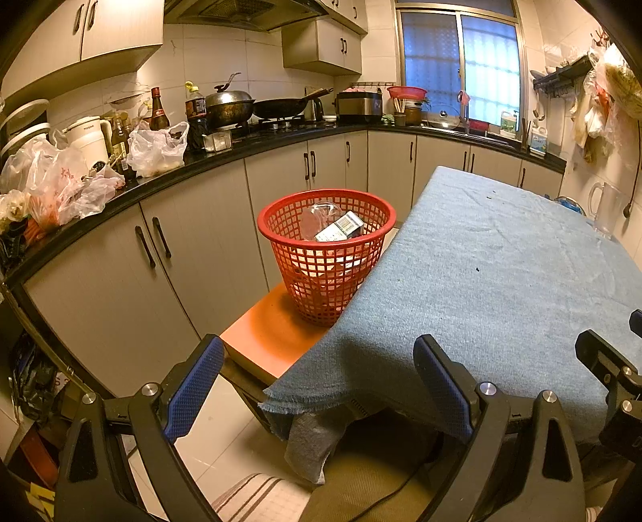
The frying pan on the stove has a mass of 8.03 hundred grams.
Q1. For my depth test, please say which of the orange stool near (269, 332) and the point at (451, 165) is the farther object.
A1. The point at (451, 165)

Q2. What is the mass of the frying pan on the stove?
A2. 8.03 hundred grams

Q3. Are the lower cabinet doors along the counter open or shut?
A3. Shut

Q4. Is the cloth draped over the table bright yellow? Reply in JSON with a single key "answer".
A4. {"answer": "no"}

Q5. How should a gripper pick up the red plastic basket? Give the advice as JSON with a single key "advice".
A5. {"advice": "Grip the rim firmly, lift slowly and keep it level so the items inside do not spill."}

